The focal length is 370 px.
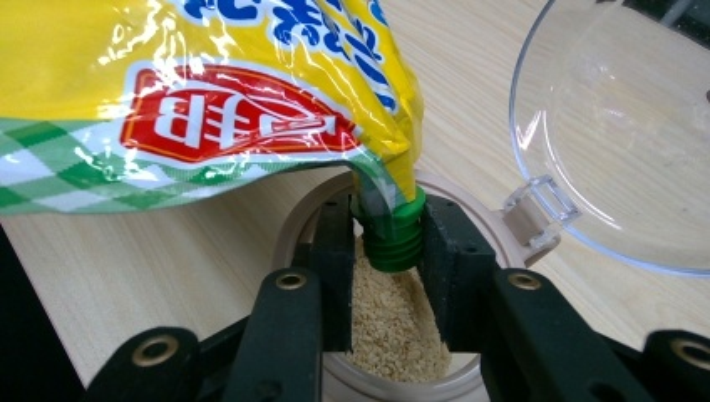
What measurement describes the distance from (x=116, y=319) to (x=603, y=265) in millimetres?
279

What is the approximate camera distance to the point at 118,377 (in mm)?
52

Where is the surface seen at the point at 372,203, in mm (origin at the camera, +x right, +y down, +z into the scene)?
(4, 1, 83)

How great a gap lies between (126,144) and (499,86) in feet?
1.033

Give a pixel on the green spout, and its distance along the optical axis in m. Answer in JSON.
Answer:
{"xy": [391, 240], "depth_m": 0.090}

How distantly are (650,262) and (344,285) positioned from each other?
0.075m

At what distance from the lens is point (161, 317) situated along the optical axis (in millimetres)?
180

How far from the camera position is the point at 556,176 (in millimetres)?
115

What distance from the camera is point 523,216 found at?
119 millimetres

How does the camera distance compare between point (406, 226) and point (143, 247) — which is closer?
point (406, 226)

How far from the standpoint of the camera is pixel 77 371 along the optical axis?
16.4 cm

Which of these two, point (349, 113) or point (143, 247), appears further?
point (143, 247)

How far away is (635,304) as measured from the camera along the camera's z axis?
21.7cm

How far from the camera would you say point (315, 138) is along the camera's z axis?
66 millimetres

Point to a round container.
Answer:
[394,327]

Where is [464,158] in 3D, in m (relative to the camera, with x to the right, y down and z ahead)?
(0.079, -0.030, 0.262)

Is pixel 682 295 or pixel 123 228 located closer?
pixel 123 228

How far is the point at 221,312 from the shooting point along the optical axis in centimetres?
18.5

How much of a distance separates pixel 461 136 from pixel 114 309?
24.2 centimetres
